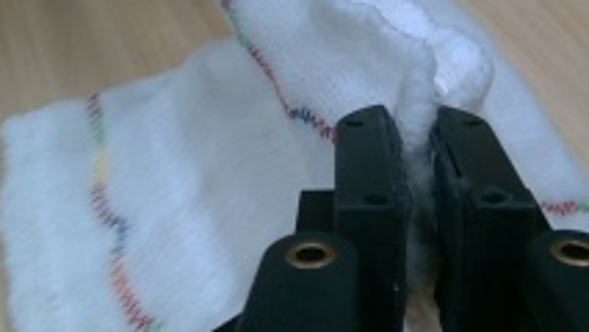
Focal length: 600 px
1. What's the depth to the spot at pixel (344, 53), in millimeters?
about 104 millimeters
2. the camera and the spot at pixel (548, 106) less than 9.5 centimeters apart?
no
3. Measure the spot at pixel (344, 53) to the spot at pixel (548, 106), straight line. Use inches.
about 5.2 inches
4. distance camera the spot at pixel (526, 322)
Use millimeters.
about 71 millimeters
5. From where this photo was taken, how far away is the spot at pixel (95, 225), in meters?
about 0.194 meters
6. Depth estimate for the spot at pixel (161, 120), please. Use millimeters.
about 210 millimeters
